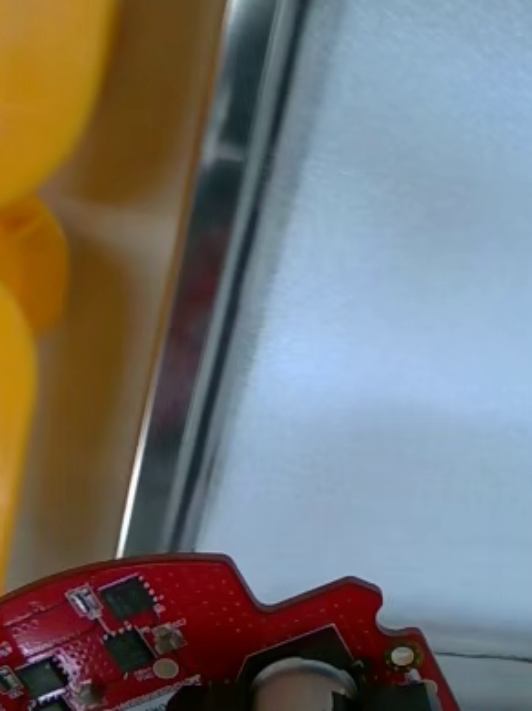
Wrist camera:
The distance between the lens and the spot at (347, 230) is 192 mm.
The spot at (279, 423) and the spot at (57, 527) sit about 79 mm from each other.
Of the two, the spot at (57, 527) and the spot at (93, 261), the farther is the spot at (57, 527).
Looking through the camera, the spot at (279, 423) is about 217 mm away.
